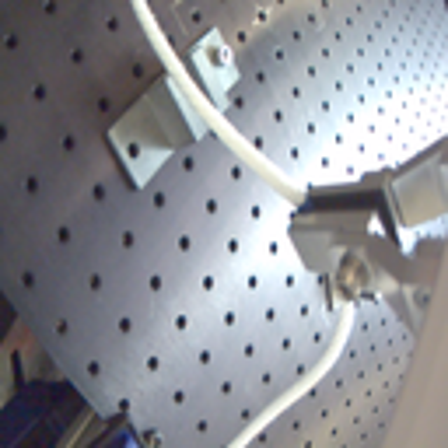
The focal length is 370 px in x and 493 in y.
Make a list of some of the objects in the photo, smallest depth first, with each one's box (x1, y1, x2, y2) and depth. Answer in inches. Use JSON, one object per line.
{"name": "silver metal bracket", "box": [108, 28, 242, 189], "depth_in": 7.5}
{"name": "dark blue object", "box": [0, 382, 84, 448], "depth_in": 21.0}

